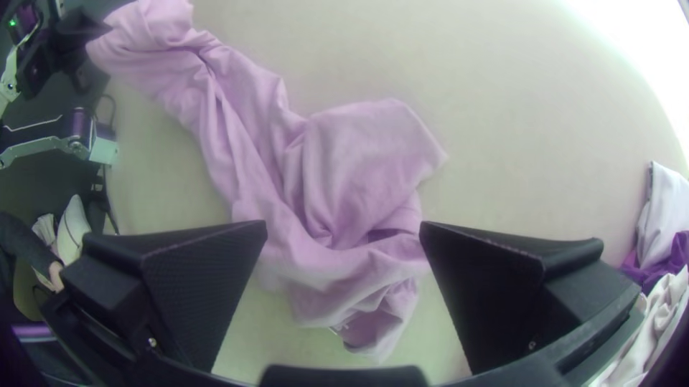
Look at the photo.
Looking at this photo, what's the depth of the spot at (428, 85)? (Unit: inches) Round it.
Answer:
8
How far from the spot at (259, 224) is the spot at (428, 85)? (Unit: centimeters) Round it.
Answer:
18
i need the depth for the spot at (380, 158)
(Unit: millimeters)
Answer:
177
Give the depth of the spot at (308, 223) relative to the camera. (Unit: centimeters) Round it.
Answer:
19
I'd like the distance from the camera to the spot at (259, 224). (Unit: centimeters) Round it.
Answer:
10
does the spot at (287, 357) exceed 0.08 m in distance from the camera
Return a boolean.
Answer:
true
